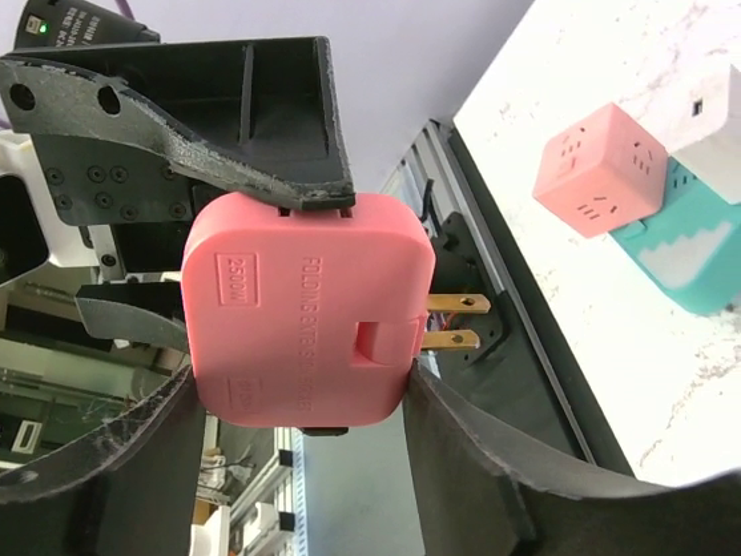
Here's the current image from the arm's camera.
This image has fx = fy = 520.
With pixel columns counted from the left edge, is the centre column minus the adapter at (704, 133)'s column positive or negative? negative
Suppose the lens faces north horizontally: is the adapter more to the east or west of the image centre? east
